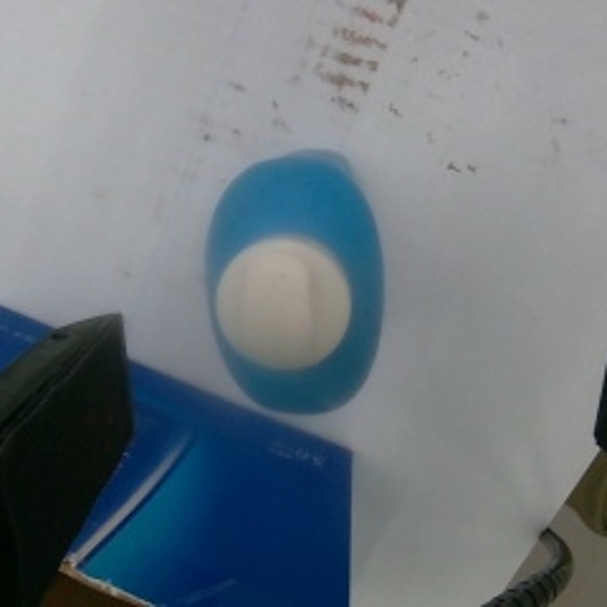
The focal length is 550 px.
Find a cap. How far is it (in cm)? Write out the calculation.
Position in the image: (282, 304)
Endpoints: (216, 303), (350, 303)
Size in pixels = 350 - 216 = 134 px
Physical size ≈ 3.2 cm
Distance from the camera = focal length * physical size / size in pixels = 550 * 3.2 / 134 = 13.1 cm
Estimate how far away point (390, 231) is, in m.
0.315
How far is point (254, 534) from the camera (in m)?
0.247
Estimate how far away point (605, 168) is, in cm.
29.8
